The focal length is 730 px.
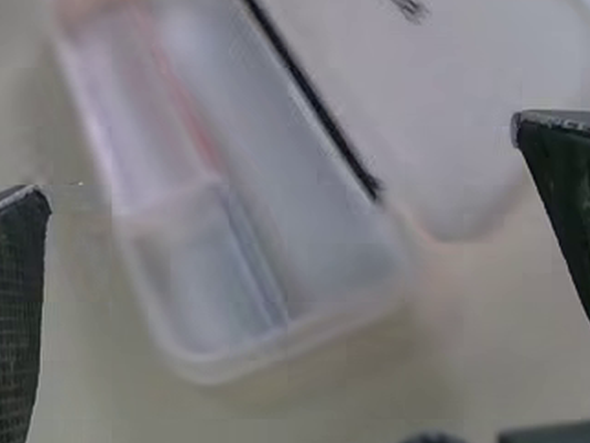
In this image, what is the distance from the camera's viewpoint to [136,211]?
0.824 feet

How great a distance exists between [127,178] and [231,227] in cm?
4.4

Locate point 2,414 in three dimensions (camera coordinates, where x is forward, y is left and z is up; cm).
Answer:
(7.8, 3.2, -2.1)

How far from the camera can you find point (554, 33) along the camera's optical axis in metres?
0.185

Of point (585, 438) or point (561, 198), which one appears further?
point (561, 198)

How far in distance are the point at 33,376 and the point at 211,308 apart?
0.142 metres

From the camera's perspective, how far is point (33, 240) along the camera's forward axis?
0.094 meters

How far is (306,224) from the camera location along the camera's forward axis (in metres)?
0.252

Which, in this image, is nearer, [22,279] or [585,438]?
[585,438]

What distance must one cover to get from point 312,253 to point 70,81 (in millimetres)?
124

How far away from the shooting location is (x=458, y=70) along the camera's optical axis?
21.1 cm

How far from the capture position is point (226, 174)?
26.1 centimetres

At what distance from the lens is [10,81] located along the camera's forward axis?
0.283 metres

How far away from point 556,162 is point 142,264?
0.169 m

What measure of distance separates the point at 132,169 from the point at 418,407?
12.6 centimetres

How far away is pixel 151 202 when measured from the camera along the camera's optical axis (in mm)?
253

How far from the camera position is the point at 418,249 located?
249 mm

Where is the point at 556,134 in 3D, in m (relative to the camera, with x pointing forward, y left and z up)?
(0.093, -0.032, 0.011)

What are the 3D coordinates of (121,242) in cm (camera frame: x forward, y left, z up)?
(24.5, 5.9, -0.7)

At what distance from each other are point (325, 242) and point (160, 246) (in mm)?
56
